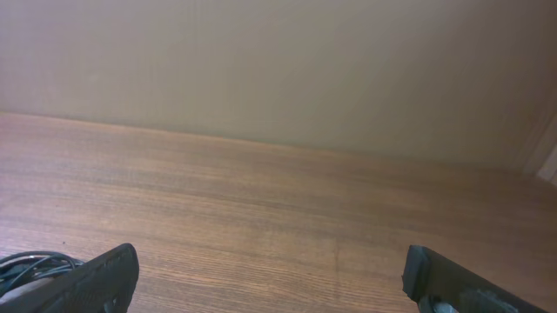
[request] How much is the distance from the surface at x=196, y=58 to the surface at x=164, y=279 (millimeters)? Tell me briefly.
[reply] The real-world distance between the surface at x=196, y=58 and the surface at x=164, y=279 is approximately 440 mm.
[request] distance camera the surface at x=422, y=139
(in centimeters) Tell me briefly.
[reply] In camera coordinates, the surface at x=422, y=139 has a depth of 61.3 cm.
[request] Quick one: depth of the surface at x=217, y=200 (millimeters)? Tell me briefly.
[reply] Along the camera's viewing axis, the surface at x=217, y=200 is 423 mm out.
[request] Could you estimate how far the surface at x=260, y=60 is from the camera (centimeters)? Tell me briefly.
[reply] The camera sees the surface at x=260, y=60 at a depth of 57.1 cm.
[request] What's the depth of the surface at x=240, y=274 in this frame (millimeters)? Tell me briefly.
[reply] In camera coordinates, the surface at x=240, y=274 has a depth of 307 mm.
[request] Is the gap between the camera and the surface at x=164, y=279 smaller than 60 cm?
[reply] Yep.
